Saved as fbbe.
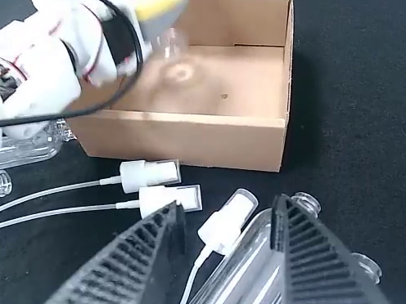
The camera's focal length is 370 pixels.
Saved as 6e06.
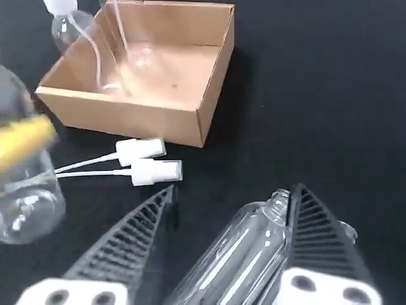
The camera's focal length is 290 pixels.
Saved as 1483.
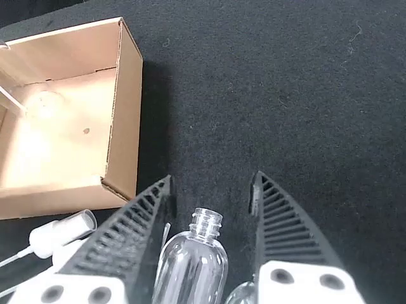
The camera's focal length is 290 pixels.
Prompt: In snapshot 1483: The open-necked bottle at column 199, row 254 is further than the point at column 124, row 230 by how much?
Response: Approx. 6.9 cm.

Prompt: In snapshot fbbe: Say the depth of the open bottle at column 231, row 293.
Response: Approx. 20.7 cm.

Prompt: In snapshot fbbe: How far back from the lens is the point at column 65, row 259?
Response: Approx. 24.7 cm.

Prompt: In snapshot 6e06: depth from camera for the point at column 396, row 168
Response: Approx. 23.7 cm.

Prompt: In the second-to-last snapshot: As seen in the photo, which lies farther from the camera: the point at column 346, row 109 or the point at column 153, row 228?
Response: The point at column 346, row 109.

